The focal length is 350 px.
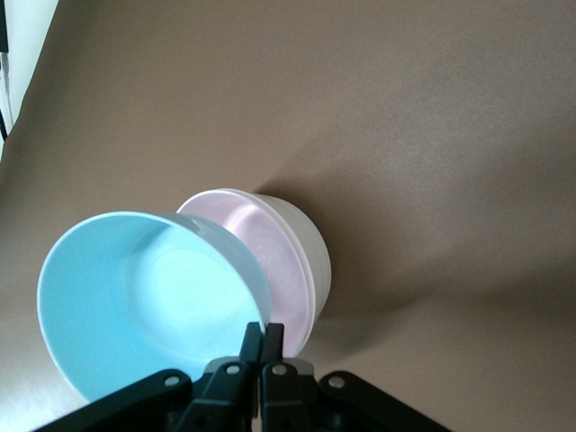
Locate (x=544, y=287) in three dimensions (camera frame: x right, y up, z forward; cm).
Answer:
(12.7, -3.5, 17.2)

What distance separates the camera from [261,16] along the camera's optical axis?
0.769 ft

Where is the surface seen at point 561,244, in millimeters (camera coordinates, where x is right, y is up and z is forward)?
(130, -13, 165)

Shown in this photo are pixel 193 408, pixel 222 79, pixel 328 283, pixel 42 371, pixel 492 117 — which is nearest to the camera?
pixel 193 408

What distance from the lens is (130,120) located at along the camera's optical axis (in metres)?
0.332

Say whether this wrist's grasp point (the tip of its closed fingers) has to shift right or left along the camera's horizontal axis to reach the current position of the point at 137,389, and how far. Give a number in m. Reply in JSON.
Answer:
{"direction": "left", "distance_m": 0.036}

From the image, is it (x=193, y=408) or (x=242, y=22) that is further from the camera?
(x=242, y=22)

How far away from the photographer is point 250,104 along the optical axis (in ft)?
0.828

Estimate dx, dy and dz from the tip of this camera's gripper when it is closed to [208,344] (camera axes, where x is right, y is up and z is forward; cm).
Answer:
(-3.7, -1.5, 4.0)

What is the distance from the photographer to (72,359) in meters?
0.175

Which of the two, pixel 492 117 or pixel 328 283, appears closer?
pixel 492 117

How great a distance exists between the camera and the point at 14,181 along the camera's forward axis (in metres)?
0.508

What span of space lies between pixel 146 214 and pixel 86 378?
9.5 centimetres

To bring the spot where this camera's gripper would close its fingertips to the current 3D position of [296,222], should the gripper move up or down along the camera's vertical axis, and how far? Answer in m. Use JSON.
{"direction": "up", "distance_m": 0.056}

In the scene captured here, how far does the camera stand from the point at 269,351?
132 millimetres

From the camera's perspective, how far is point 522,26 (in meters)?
0.159

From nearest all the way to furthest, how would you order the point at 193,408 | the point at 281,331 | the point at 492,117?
the point at 193,408 < the point at 281,331 < the point at 492,117

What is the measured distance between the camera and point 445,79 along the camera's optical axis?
181 mm

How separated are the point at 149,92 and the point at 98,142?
0.103 meters

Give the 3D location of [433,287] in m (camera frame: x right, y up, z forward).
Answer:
(0.083, -0.041, 0.202)

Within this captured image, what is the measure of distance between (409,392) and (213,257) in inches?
5.97

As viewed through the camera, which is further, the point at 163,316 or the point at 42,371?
the point at 42,371

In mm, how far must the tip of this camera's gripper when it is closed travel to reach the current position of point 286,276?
74

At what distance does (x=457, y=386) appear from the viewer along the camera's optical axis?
0.204m

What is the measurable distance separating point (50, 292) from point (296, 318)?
13.8 centimetres

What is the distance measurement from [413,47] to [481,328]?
0.159 metres

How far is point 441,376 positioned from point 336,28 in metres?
0.219
